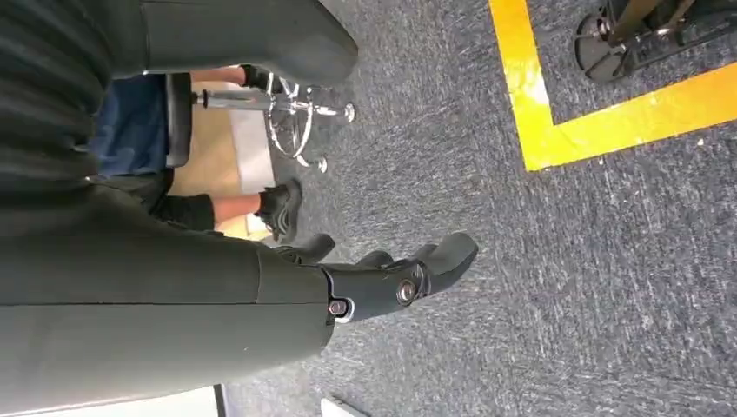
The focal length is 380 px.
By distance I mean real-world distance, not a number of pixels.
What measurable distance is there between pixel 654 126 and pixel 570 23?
186 millimetres

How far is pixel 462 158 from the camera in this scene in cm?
70.7

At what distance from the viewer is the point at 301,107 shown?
1088mm

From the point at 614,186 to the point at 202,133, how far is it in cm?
125.2

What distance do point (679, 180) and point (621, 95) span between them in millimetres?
127

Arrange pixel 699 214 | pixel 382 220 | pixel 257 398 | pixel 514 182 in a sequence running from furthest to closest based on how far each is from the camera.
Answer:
pixel 257 398 → pixel 382 220 → pixel 514 182 → pixel 699 214

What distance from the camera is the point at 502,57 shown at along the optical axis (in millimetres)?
615

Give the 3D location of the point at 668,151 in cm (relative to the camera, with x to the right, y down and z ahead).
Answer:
(36.5, -7.3, 45.3)

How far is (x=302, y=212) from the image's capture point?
1.250 metres

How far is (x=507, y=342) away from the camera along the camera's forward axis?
0.672m

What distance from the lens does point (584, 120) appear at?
20.70 inches

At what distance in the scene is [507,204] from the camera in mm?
641

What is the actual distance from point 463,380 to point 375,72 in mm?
705

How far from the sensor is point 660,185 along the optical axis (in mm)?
463

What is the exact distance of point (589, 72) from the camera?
50.8cm

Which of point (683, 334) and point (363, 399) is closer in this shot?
point (683, 334)

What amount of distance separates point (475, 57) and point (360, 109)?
353 millimetres

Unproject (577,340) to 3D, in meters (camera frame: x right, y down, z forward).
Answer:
(0.318, 0.197, 0.569)

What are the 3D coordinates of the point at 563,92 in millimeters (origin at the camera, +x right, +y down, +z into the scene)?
(284, -173, 545)

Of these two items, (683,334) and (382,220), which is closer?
(683,334)

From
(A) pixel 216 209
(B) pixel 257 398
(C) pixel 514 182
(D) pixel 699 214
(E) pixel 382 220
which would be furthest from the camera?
(B) pixel 257 398

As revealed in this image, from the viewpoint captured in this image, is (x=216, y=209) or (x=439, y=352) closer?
(x=439, y=352)

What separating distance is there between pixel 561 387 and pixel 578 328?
108mm
